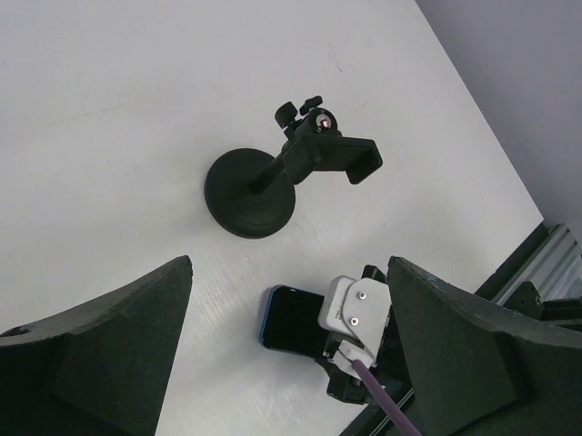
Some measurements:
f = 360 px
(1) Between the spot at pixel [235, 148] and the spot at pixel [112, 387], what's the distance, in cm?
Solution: 37.7 centimeters
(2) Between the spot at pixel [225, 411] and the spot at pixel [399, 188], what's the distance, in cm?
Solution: 38.0 centimeters
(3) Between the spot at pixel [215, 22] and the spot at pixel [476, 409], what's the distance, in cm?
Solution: 52.4 centimeters
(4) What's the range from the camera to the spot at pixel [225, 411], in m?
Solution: 0.361 meters
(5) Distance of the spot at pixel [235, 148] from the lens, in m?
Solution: 0.439 meters
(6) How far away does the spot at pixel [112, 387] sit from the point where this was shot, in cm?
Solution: 8.8 centimeters
